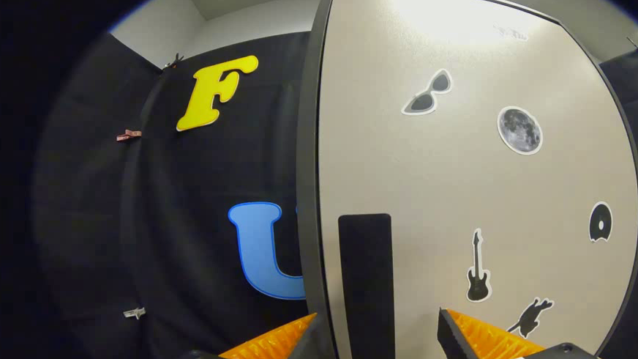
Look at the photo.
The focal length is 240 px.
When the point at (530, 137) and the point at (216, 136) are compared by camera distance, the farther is the point at (216, 136).
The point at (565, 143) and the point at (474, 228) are 0.131 m apart.
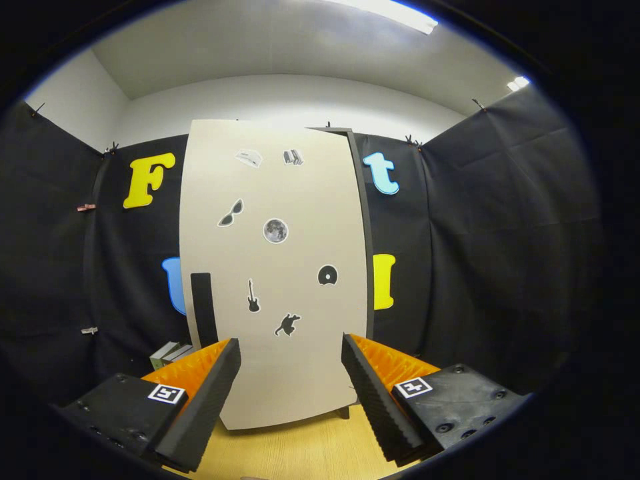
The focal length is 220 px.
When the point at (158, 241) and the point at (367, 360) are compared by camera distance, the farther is the point at (158, 241).
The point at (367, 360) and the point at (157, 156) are 1.147 m apart.
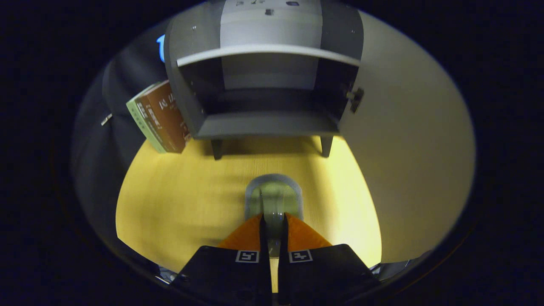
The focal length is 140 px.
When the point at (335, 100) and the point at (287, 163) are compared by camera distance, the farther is the point at (287, 163).
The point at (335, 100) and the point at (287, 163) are 0.209 m apart.
